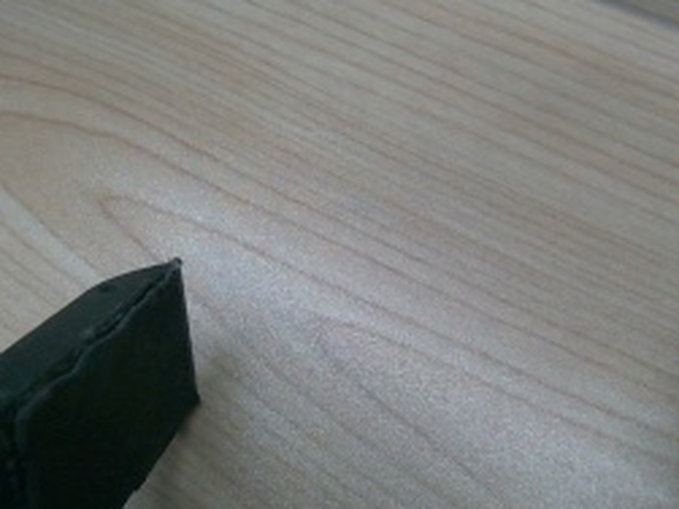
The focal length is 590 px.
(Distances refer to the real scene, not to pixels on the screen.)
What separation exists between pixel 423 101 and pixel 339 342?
61 mm

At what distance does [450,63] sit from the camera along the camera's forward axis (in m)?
0.141

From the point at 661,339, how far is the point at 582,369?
17mm

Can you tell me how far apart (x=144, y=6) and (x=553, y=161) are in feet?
0.367

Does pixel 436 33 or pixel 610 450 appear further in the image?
pixel 436 33

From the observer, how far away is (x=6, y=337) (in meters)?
0.116

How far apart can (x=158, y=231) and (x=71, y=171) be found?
0.026m

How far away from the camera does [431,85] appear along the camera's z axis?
0.138m

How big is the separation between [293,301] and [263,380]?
0.016m

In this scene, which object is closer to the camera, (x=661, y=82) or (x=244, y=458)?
(x=244, y=458)

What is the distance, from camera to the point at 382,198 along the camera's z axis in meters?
0.123

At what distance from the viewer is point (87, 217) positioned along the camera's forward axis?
0.421 ft

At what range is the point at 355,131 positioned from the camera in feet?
0.436

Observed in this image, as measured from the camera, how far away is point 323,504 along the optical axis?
9.6cm

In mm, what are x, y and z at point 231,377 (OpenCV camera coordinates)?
(-17, 20, 97)

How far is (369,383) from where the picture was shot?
0.343 feet

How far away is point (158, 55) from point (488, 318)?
0.103 m

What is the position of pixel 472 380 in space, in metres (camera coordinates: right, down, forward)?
(0.024, 0.022, 0.102)

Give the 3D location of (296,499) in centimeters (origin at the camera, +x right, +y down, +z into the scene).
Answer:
(-0.7, 3.9, 9.6)

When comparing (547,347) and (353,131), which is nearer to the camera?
(547,347)

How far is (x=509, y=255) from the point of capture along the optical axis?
0.114 metres
